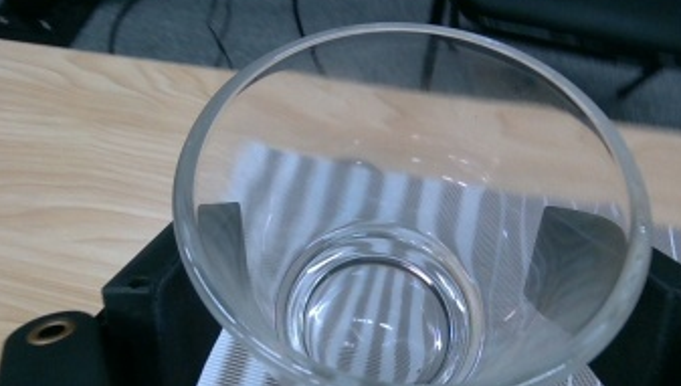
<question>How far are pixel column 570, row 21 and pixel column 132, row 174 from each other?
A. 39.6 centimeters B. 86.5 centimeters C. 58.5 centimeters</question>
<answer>C.</answer>
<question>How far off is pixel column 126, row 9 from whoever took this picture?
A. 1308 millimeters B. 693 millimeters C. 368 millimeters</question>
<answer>A.</answer>
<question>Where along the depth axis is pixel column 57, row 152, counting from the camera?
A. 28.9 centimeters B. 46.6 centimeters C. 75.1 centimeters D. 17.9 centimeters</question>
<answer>A.</answer>
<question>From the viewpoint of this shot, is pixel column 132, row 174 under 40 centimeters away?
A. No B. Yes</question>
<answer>B.</answer>
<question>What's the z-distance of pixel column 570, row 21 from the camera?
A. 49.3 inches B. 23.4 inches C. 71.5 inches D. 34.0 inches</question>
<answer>B.</answer>
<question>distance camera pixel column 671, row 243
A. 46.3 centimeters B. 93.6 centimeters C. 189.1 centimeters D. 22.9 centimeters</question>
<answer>D.</answer>
